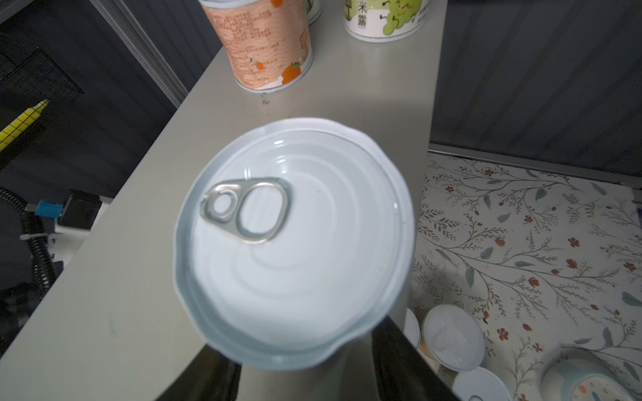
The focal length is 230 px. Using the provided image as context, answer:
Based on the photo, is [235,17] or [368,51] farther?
[368,51]

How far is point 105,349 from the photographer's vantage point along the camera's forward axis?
123 mm

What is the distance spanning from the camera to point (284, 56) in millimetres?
173

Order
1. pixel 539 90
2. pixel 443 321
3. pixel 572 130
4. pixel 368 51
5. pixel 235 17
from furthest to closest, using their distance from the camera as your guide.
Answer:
1. pixel 572 130
2. pixel 539 90
3. pixel 443 321
4. pixel 368 51
5. pixel 235 17

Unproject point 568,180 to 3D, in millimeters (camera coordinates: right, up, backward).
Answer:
(526, 29, -455)

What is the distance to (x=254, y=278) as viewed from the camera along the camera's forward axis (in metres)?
0.08

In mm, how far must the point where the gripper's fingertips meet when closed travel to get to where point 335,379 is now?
30

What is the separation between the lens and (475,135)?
510 millimetres

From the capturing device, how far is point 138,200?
0.17m

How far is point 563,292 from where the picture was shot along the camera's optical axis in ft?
1.24

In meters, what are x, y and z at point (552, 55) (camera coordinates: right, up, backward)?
(0.375, 0.201, -0.346)

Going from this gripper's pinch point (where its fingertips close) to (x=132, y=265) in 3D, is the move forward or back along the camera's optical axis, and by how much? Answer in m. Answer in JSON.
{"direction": "forward", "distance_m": 0.049}

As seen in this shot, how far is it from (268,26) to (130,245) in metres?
0.17

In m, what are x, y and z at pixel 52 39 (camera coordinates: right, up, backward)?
(-0.547, 0.311, -0.479)

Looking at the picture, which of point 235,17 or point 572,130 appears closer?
point 235,17

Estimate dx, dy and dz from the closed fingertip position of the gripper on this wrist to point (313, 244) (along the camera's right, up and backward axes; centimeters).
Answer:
(0.2, 3.5, 1.7)

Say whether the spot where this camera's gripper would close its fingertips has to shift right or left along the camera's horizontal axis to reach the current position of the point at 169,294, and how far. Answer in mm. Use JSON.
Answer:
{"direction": "left", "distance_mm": 80}

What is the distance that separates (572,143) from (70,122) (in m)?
1.09

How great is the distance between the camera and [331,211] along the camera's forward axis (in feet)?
0.27

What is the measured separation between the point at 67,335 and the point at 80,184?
638 millimetres

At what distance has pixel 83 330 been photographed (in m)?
0.13

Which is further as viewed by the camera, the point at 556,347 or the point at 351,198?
the point at 556,347

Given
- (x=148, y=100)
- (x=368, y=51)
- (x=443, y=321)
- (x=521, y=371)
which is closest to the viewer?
(x=368, y=51)

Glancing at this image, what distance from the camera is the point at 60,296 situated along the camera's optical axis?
142 mm

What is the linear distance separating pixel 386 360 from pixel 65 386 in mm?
166

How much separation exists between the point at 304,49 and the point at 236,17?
0.185 feet

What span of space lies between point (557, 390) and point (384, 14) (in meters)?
0.50
